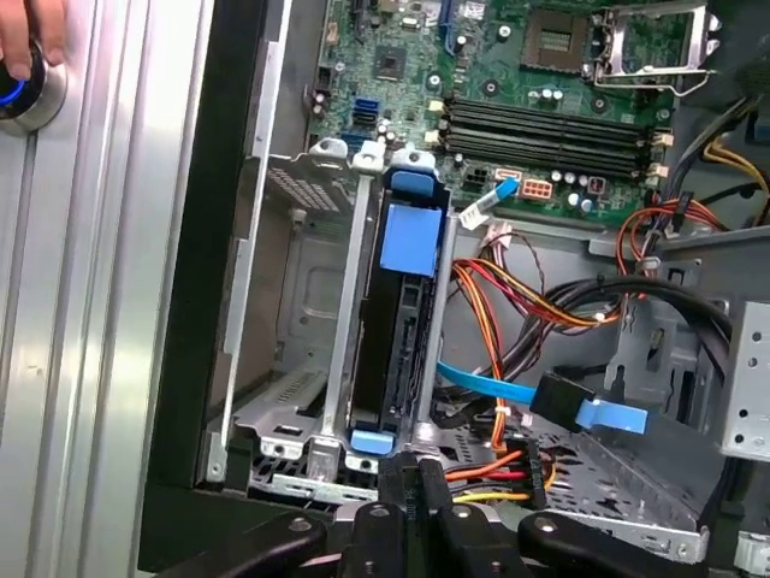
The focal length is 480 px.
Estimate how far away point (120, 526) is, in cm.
36.1
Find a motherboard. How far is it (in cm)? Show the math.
Position in the image: (479, 83)
Opposite edges: (315, 85), (670, 119)
Size in pixels = √((670 - 315)² + (119 - 85)²) = 357 px
True size ≈ 24.5 cm
Depth = focal length · true size / size in pixels = 480 · 24.5 / 357 = 32.9 cm
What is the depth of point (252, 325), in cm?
27.5
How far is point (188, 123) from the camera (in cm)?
35.5
